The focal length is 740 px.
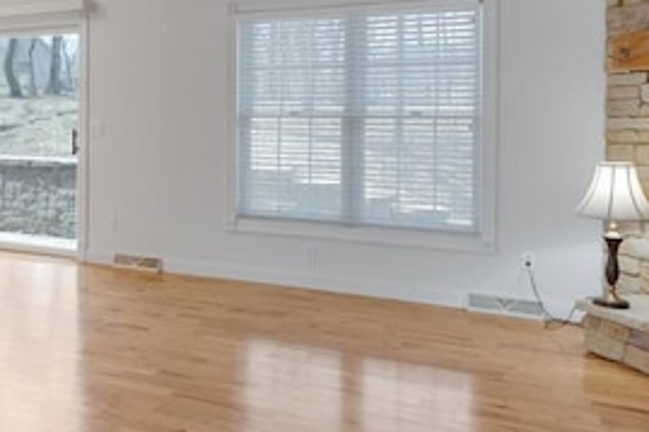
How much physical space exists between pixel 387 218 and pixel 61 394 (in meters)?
2.62

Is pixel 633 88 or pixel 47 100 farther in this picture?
pixel 47 100

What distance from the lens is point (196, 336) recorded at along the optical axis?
4.21 meters

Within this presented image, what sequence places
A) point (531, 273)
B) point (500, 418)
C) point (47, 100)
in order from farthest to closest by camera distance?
point (47, 100) → point (531, 273) → point (500, 418)

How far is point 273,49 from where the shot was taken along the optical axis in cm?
538

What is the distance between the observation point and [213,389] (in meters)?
3.42

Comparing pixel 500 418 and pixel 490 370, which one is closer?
pixel 500 418

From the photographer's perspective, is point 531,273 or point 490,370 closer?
point 490,370

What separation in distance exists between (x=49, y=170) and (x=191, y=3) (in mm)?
2098

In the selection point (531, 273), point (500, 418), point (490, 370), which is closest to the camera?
point (500, 418)

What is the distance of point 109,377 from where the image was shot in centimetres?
349

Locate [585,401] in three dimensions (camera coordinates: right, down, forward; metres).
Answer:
(1.12, 0.80, 3.51)

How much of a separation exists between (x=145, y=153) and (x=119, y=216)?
1.94ft

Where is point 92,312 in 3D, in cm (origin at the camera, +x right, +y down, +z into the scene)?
(-148, 60, 464)

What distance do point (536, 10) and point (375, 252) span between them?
6.21 feet

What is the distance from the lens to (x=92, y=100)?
600 cm

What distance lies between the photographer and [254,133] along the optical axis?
5.51m

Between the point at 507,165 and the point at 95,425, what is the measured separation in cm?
304

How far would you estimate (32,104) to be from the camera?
645cm

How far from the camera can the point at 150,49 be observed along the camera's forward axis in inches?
226

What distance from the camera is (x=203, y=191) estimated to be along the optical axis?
5693 millimetres

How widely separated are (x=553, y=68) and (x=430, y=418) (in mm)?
2491

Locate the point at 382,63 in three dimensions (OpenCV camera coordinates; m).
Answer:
(0.38, -1.05, 5.07)
